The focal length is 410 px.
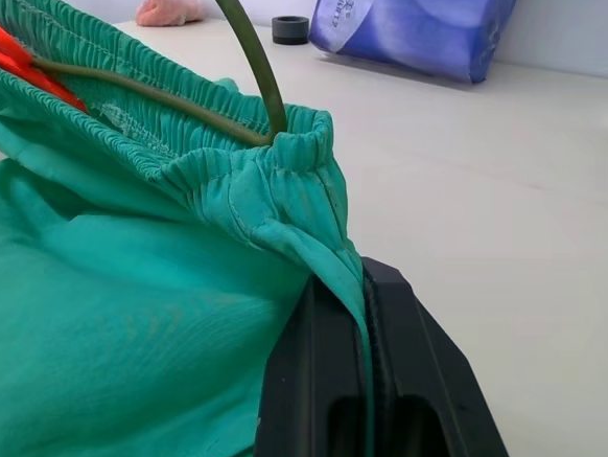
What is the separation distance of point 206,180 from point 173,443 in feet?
0.185

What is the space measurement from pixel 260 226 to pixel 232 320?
0.024 metres

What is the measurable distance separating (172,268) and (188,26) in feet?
2.678

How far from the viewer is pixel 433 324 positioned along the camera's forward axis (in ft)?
0.222

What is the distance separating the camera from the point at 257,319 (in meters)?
0.089

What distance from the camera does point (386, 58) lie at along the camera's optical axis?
53.5 centimetres

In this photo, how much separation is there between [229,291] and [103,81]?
6.7cm

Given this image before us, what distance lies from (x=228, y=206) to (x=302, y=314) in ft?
0.090

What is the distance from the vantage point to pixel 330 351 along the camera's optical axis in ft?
0.204

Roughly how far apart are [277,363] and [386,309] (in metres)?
0.020

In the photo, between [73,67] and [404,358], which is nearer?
[404,358]

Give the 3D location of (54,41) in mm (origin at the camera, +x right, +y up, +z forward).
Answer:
(-70, 52, 115)

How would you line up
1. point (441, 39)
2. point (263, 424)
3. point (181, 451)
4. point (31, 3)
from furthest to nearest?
1. point (441, 39)
2. point (31, 3)
3. point (181, 451)
4. point (263, 424)

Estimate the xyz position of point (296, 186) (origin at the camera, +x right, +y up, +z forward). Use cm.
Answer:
(-0.1, 0.8, 7.8)

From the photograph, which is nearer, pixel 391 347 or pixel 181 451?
pixel 391 347

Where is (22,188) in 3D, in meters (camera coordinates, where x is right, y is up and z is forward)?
(-0.111, 0.016, 0.162)

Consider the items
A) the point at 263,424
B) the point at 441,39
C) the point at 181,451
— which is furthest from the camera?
the point at 441,39

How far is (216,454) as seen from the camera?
0.083 metres

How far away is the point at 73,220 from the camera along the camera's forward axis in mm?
144

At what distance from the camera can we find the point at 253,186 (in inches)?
3.15

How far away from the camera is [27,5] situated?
11.6 centimetres

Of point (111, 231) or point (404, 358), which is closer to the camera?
point (404, 358)

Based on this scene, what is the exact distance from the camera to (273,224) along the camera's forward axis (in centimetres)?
7.8
